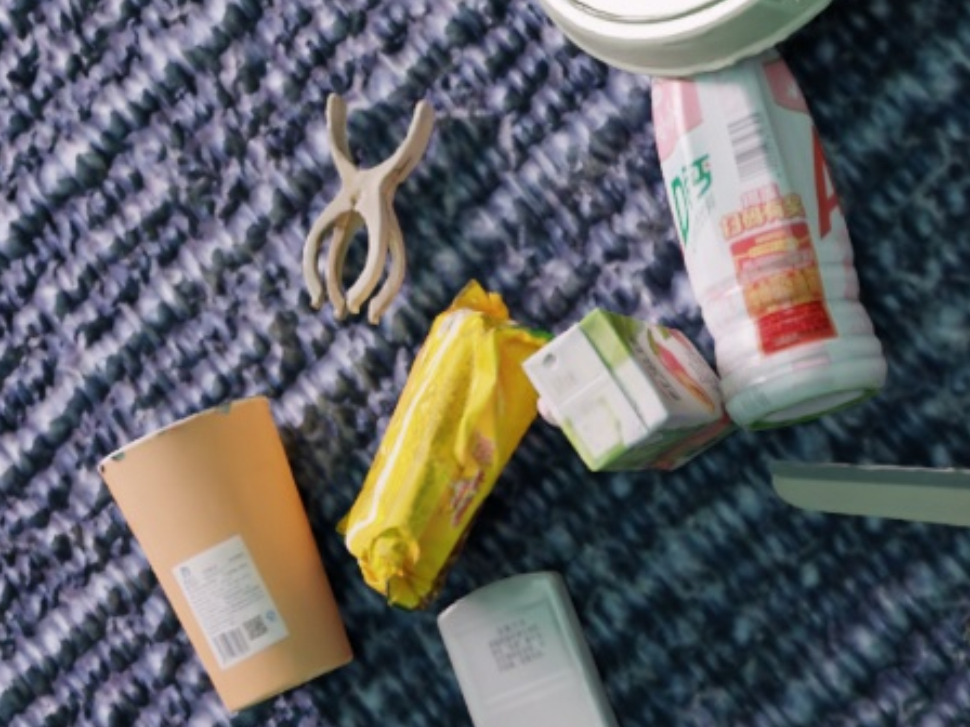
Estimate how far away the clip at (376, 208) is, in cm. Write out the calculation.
Edge pixels: (415, 105), (382, 320)
Real size ~ 9.6 cm
Apparent size = sqrt((415 - 382)**2 + (320 - 105)**2) = 218 px
Focal length ~ 1990 px
Distance = focal length * real size / apparent size = 1990 * 9.6 / 218 = 87.6 cm
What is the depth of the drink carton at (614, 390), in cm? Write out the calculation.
Edge pixels: (528, 376), (719, 376)
Real size ~ 7.6 cm
Apparent size = 719 - 528 = 191 px
Distance = focal length * real size / apparent size = 1990 * 7.6 / 191 = 79.2 cm
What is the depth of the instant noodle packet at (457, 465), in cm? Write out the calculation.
Edge pixels: (511, 318), (369, 586)
Real size ~ 12.7 cm
Apparent size = sqrt((511 - 369)**2 + (586 - 318)**2) = 303 px
Distance = focal length * real size / apparent size = 1990 * 12.7 / 303 = 83.4 cm
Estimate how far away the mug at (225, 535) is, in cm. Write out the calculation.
Edge pixels: (177, 423), (291, 689)
Real size ~ 12.6 cm
Apparent size = sqrt((291 - 177)**2 + (689 - 423)**2) = 289 px
Distance = focal length * real size / apparent size = 1990 * 12.6 / 289 = 86.8 cm
